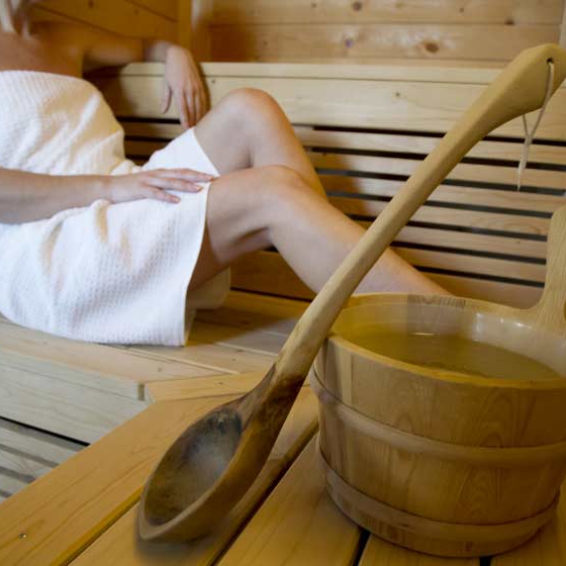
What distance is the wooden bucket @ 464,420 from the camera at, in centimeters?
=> Estimated at 38.9 centimeters.
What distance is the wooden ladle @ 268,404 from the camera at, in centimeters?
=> Estimated at 44.2 centimeters.
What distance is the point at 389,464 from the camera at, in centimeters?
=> Estimated at 42.0 centimeters.
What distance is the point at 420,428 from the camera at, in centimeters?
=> Estimated at 40.0 centimeters.
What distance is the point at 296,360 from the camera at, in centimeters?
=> Estimated at 43.8 centimeters.
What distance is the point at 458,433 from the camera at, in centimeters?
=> Estimated at 39.3 centimeters.
